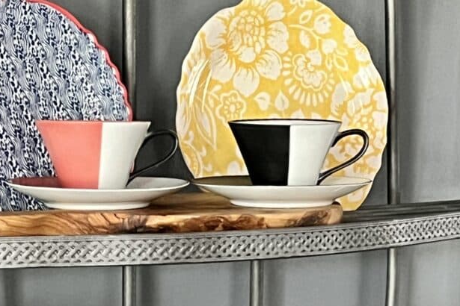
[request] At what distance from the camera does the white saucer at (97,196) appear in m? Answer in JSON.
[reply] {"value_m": 1.54}
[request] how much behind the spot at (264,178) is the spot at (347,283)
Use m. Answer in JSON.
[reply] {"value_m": 0.38}
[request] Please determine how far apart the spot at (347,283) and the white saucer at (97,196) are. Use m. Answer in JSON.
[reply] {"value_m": 0.51}
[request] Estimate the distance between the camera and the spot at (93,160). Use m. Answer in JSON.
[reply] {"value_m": 1.54}
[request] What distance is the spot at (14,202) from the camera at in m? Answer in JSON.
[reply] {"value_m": 1.68}
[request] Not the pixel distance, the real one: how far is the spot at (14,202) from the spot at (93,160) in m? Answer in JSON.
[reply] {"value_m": 0.16}
